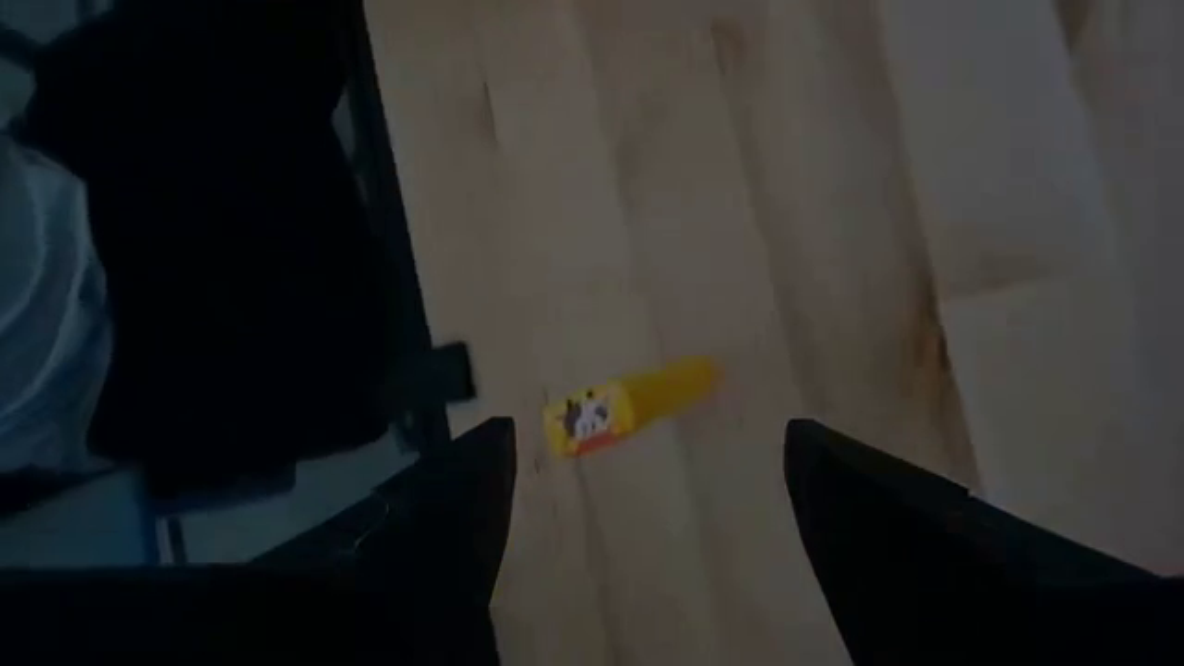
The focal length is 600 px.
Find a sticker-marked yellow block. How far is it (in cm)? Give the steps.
Position in the image: (629, 407)
Opposite edges: (621, 377), (641, 429)
Span in pixels = √((641 - 621)² + (429 - 377)²) = 56 px
Physical span ≈ 1.4 cm
Depth = focal length × physical span / span in pixels = 600 × 1.4 / 56 = 15.0 cm
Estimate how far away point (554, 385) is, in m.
0.244
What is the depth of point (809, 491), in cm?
9.6
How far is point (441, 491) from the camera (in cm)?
7.4
